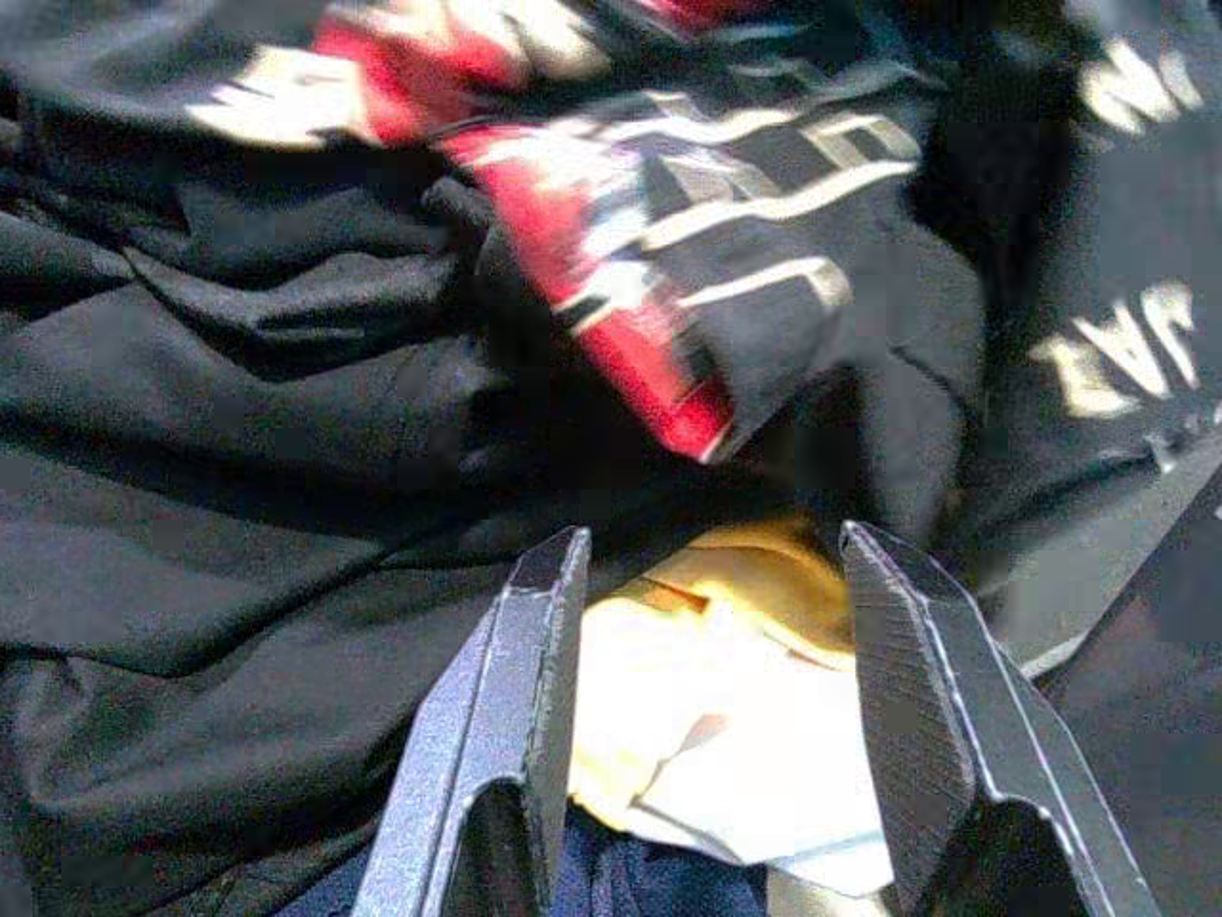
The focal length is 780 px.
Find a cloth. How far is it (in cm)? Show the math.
Location: (697, 705)
Edges: (685, 551), (735, 862)
Size in pixels = sqrt((735 - 685)^2 + (862 - 551)^2) = 315 px
Real size ≈ 7.0 cm
Depth = focal length * real size / size in pixels = 780 * 7.0 / 315 = 17.3 cm
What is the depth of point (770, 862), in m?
0.161
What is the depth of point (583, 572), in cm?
10.4
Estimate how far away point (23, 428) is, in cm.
17.1
